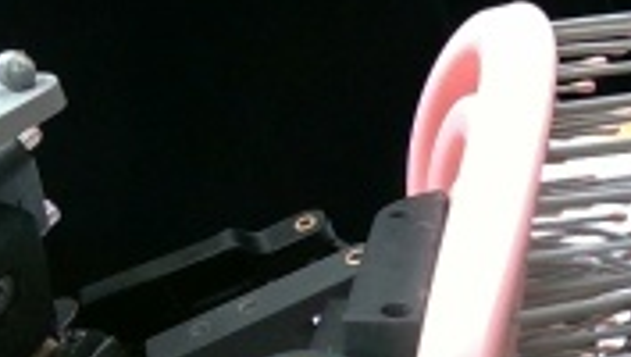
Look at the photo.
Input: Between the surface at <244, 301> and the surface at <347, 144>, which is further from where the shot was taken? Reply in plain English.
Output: For the surface at <347, 144> versus the surface at <244, 301>, the deeper object is the surface at <347, 144>.
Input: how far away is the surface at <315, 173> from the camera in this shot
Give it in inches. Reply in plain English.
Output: The z-distance from the camera to the surface at <315, 173> is 53.1 inches.
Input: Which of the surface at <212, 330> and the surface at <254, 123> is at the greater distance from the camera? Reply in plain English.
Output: Checking the surface at <212, 330> against the surface at <254, 123>, the farther from the camera turns out to be the surface at <254, 123>.
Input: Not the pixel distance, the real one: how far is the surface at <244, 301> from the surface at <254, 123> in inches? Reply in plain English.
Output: Measured in 3D, the distance from the surface at <244, 301> to the surface at <254, 123> is 44.6 inches.
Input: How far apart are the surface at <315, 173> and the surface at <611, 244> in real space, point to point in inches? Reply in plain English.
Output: Measured point to point, the surface at <315, 173> and the surface at <611, 244> are 49.7 inches apart.
